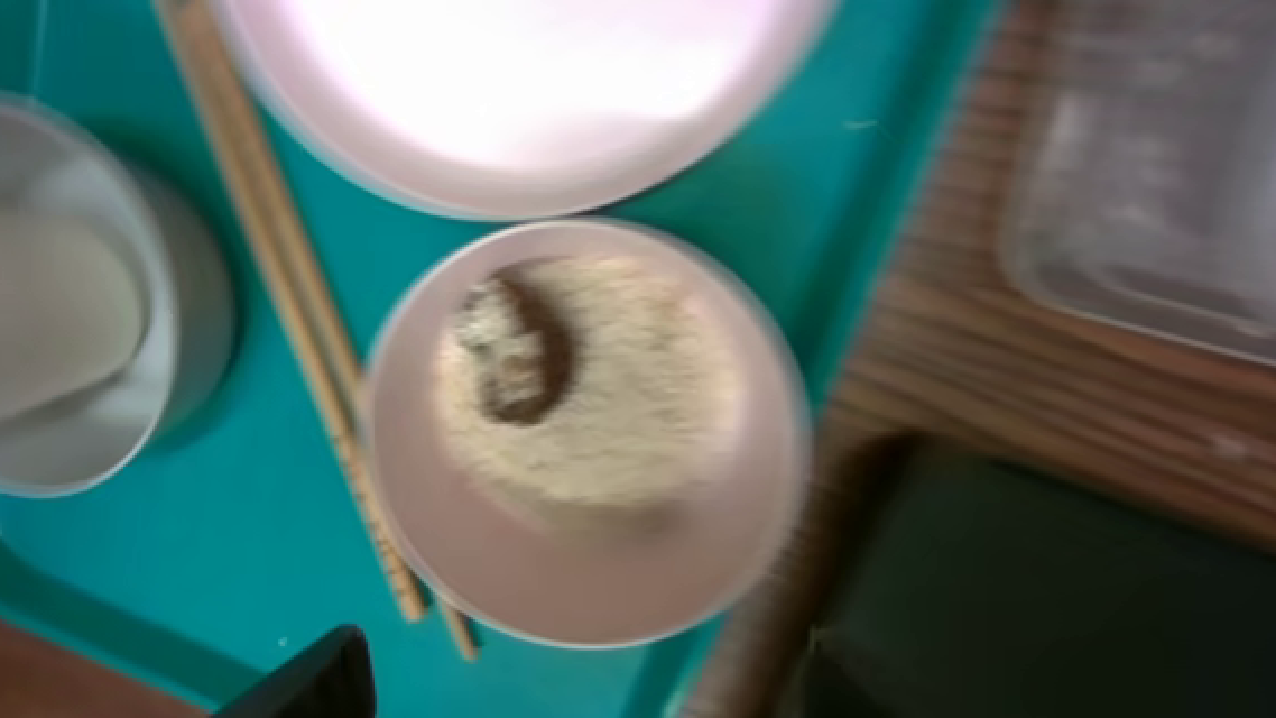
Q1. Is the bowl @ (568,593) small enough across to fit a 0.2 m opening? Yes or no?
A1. Yes.

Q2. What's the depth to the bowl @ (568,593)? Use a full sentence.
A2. The bowl @ (568,593) has a depth from the camera of 0.228 m.

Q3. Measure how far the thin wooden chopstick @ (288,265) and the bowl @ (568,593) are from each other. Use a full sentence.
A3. The thin wooden chopstick @ (288,265) and the bowl @ (568,593) are 0.143 m apart.

